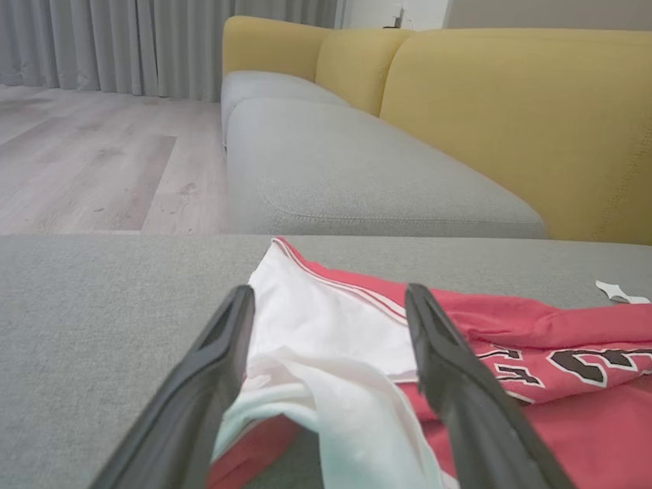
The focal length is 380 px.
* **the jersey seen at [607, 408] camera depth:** 21cm
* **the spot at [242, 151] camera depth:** 88cm
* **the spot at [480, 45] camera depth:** 103cm
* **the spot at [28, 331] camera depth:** 23cm
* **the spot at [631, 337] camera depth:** 26cm
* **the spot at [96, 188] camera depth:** 136cm
